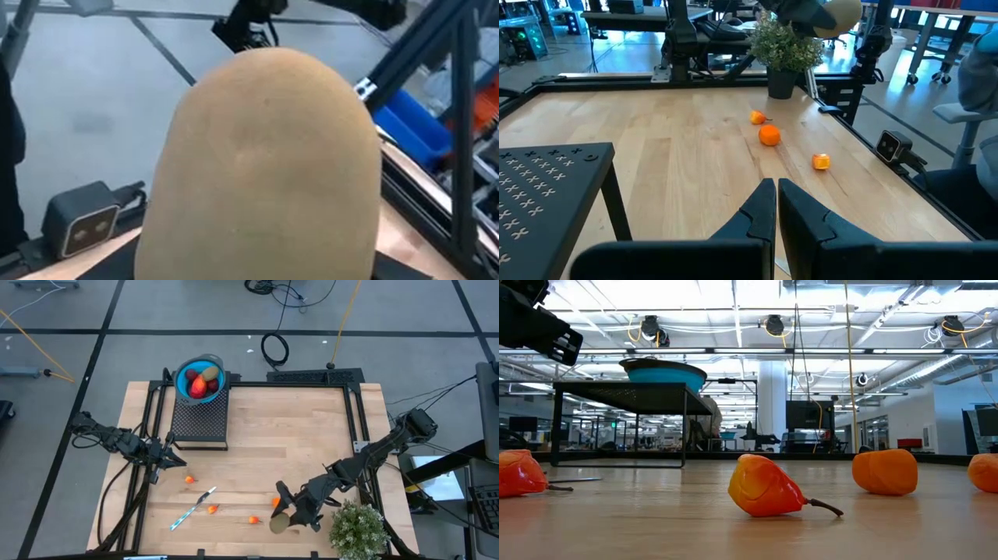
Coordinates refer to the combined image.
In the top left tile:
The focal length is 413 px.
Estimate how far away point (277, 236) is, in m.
0.07
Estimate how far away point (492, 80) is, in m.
2.05
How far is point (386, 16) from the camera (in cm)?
61.2
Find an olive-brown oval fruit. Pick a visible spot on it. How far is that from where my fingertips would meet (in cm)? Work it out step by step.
Where the fingertips would meet: at (234, 245), depth ≈ 10.9 cm
Olive-brown oval fruit: at (258, 210), depth ≈ 7.3 cm
Forward = object depth - fingertip depth = 7.3 - 10.9 = -3.6 cm
Right of the fingertips ≈ 0.1 cm
Down from the fingertips ≈ -1.2 cm
Straight-line distance = √(forward² + right² + down²) = √((-3.6)² + 0.1² + (-1.2)²) = 3.8 cm
